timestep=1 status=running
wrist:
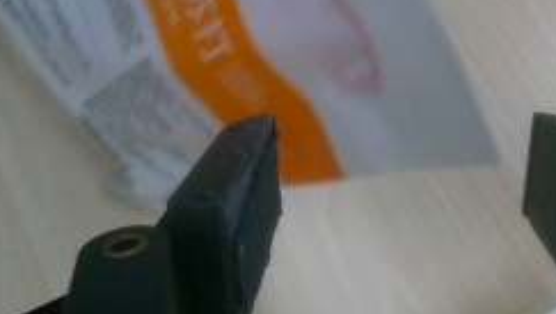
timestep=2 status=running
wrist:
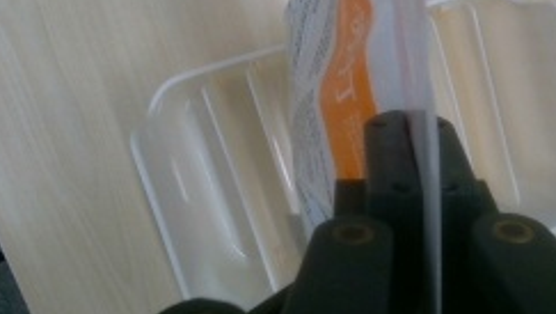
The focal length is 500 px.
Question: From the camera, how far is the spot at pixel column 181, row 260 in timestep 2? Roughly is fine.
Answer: The photo places the spot at pixel column 181, row 260 in timestep 2 at a depth of 0.26 meters.

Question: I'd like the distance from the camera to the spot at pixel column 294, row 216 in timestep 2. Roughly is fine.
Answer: The camera is separated from the spot at pixel column 294, row 216 in timestep 2 by 0.35 meters.

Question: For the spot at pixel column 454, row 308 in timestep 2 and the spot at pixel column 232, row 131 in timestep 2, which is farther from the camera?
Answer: As for the spot at pixel column 454, row 308 in timestep 2 and the spot at pixel column 232, row 131 in timestep 2, the farther away is the spot at pixel column 232, row 131 in timestep 2.

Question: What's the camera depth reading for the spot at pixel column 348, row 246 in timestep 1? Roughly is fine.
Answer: The spot at pixel column 348, row 246 in timestep 1 lies at roughly 0.27 meters from the camera.

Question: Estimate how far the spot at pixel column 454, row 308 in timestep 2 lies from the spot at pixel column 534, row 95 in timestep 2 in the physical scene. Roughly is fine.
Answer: The spot at pixel column 454, row 308 in timestep 2 lies at a distance from the spot at pixel column 534, row 95 in timestep 2 of about 0.25 meters.

